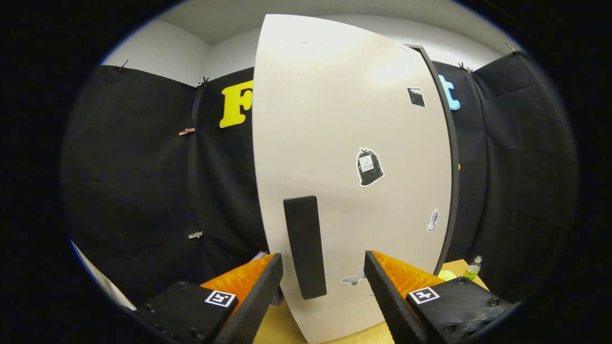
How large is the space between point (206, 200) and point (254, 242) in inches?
16.11

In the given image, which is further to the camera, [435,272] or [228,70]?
[228,70]

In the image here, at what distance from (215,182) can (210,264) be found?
61.8 centimetres

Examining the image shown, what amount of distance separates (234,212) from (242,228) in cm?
11.1

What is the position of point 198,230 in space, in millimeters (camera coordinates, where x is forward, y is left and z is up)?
(927, 684, -402)

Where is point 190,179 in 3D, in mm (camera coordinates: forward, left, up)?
(963, 729, -41)

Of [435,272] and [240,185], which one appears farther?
[240,185]

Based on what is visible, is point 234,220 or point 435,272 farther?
point 234,220

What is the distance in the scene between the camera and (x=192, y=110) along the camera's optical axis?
3.366 ft

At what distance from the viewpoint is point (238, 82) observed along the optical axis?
966mm

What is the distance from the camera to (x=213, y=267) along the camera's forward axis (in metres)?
0.905

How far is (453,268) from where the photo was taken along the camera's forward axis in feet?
1.821

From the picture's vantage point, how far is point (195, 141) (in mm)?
989

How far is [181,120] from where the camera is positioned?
94.5 centimetres

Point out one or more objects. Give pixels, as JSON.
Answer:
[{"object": "wooden tabletop", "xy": [295, 333]}, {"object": "white shoe cabinet door", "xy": [344, 142]}, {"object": "small green bottle", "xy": [473, 268]}]

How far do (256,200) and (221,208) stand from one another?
245 mm

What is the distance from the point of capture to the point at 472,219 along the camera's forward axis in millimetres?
708

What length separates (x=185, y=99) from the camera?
0.964 metres
